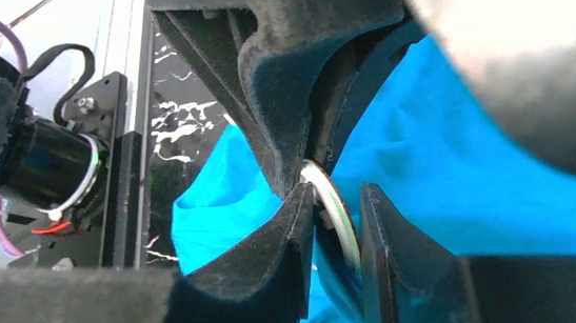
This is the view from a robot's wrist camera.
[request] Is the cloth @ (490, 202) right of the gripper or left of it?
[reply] The cloth? right.
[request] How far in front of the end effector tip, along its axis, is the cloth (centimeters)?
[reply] I'd say 2.5cm.
